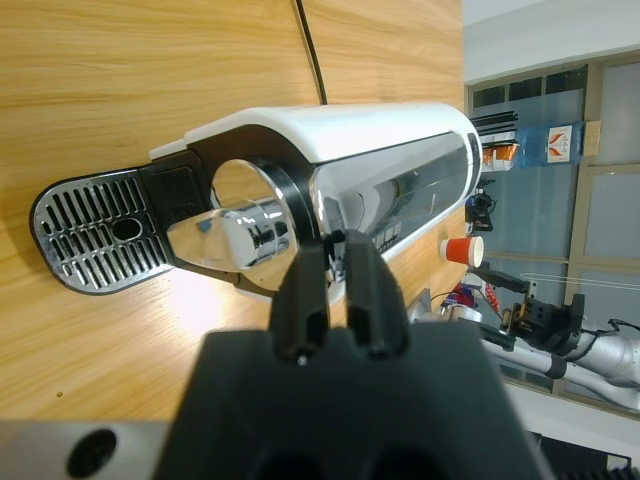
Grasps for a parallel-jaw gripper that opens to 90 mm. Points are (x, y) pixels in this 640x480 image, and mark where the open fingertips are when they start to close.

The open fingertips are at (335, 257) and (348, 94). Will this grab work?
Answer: Yes

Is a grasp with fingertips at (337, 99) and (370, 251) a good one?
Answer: Yes

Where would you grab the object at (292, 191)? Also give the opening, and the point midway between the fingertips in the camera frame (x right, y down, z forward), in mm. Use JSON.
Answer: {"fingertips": [[342, 98], [369, 251]], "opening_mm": 90, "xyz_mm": [18, -45, 174]}

